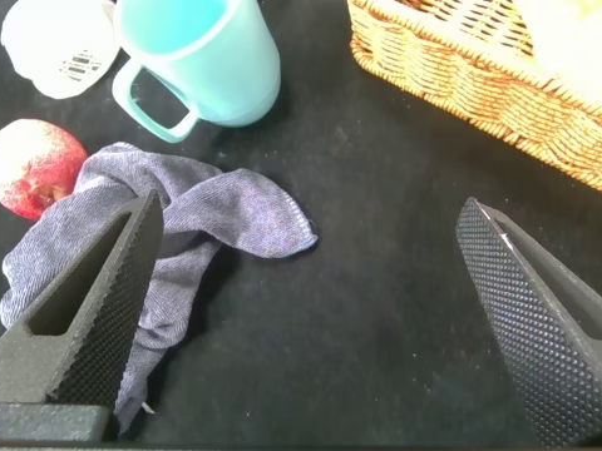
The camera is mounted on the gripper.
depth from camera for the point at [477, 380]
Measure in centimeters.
Around 22.3 centimetres
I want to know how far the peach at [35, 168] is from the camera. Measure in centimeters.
Around 27.0 centimetres
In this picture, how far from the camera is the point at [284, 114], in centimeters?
Around 29.1 centimetres
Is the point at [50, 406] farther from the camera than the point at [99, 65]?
No
